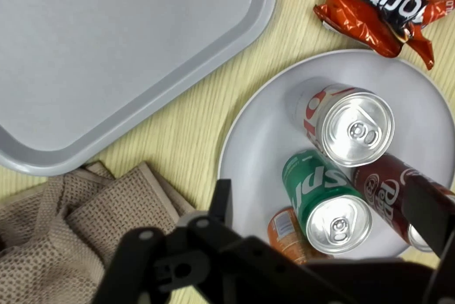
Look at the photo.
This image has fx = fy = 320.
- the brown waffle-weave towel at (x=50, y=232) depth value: 10.6 inches
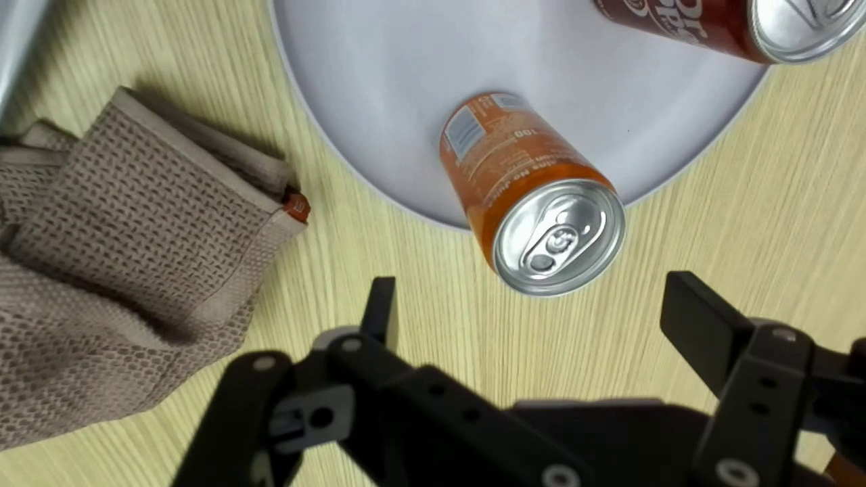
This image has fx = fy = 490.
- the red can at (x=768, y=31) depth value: 6.3 inches
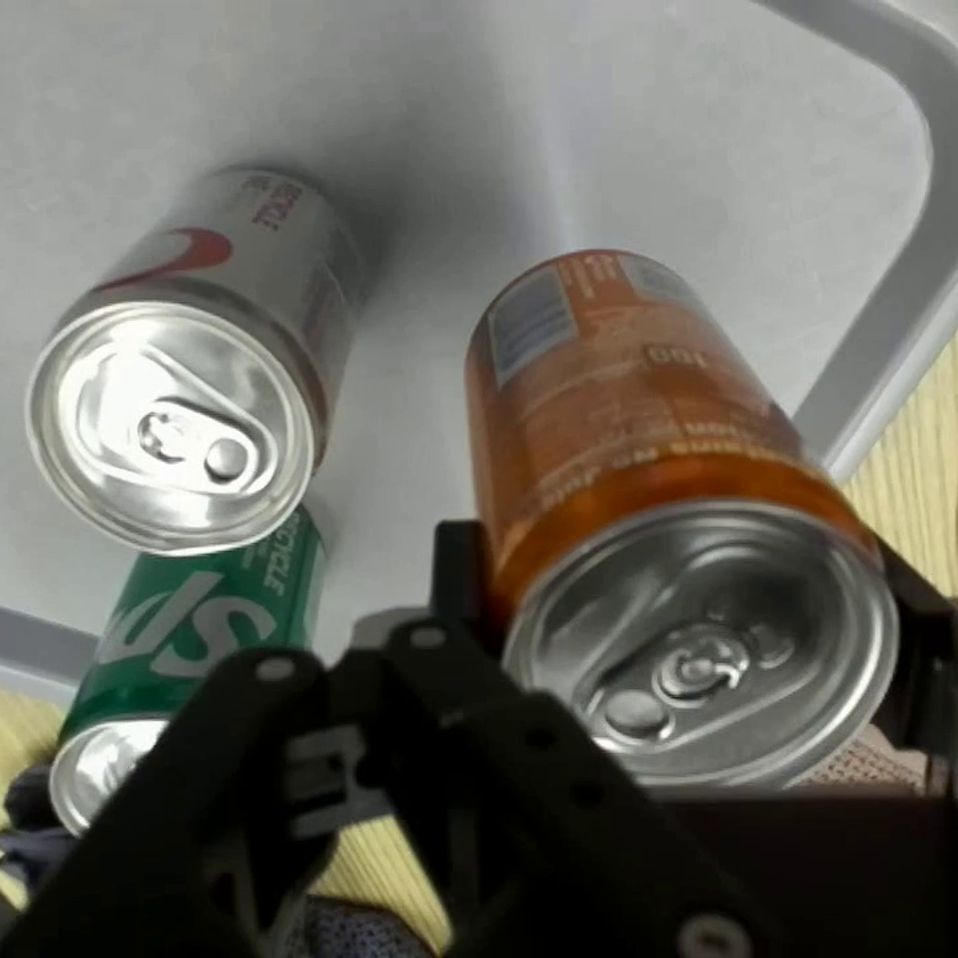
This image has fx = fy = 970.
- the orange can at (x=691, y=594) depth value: 5.3 inches
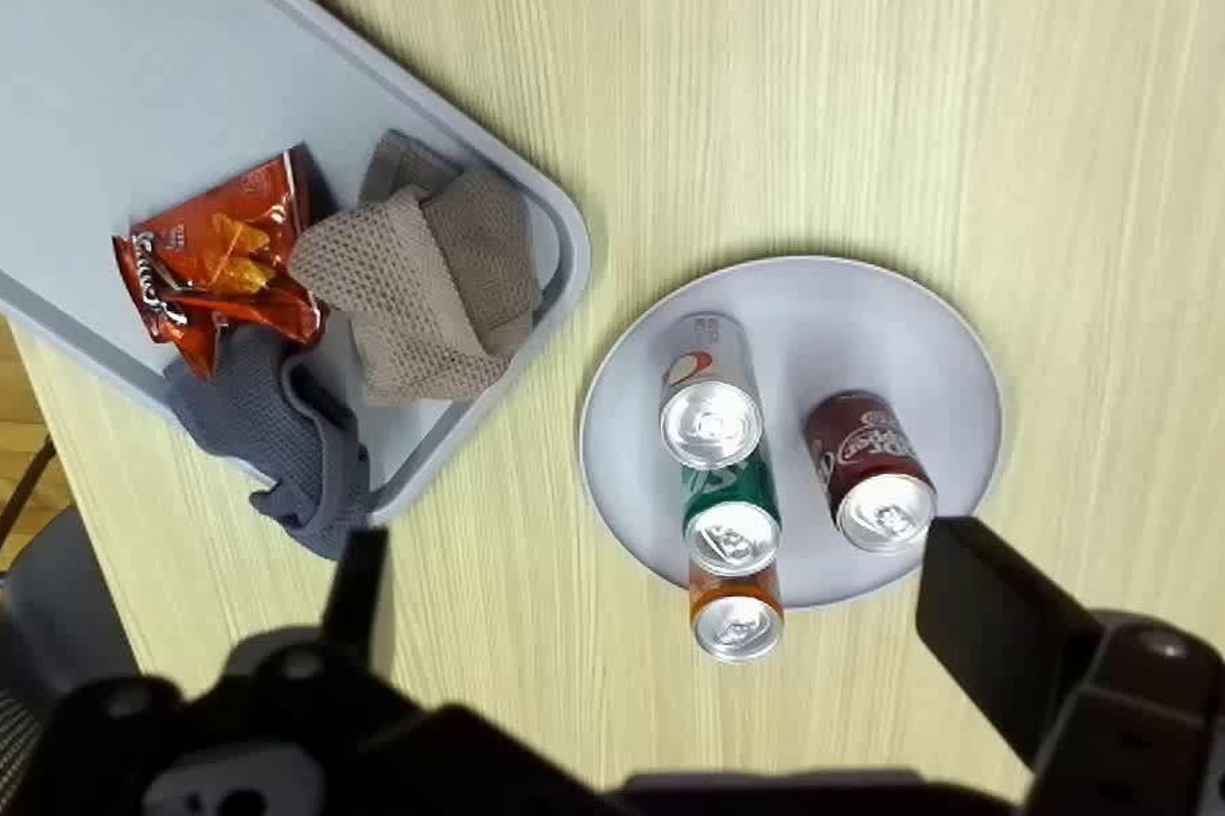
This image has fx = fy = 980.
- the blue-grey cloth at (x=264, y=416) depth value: 24.2 inches
